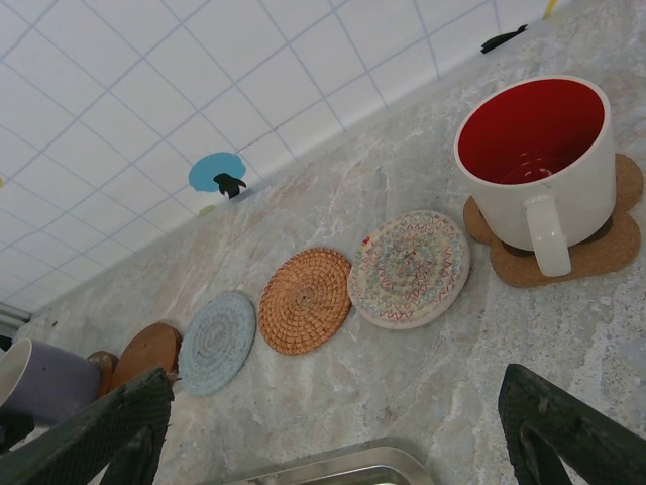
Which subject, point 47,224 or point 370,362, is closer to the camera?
point 370,362

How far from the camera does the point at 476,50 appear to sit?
0.447 meters

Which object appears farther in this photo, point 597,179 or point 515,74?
point 515,74

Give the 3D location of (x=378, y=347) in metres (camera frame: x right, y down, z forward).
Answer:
(0.040, 0.081, 0.309)

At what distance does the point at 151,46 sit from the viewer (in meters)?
0.420

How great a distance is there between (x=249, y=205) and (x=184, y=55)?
0.188 m

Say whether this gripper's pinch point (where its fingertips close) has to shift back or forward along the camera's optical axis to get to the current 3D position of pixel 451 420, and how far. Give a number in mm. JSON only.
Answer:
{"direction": "forward", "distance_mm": 158}

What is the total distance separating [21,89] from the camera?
17.49 inches

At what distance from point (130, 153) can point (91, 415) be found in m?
0.524

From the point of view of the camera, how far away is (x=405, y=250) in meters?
0.334

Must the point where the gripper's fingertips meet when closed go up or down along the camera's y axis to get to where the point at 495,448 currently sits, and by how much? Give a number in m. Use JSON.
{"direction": "down", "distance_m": 0.087}

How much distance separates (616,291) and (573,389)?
66 millimetres

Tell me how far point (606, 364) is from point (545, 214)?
0.096 meters

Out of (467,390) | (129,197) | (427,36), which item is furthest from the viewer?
(129,197)

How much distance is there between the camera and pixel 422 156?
1.279 feet

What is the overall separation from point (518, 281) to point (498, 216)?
0.053 m

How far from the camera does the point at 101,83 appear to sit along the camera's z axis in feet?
1.463

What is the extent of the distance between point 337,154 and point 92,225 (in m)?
0.420

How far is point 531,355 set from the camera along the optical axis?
248 mm

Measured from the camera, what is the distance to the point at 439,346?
283mm

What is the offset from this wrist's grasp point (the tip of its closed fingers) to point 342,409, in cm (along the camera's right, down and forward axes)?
(1.0, 9.2, 20.4)

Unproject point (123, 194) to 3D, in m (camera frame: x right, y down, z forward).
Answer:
(-0.297, -0.071, 0.575)

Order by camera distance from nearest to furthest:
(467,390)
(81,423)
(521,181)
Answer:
(81,423) < (467,390) < (521,181)

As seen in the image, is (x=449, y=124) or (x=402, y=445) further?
(x=449, y=124)

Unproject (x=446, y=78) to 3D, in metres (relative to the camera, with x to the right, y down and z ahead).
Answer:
(0.140, -0.192, 0.458)

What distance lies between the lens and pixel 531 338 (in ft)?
0.828

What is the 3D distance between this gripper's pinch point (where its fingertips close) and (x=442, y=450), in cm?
19.4
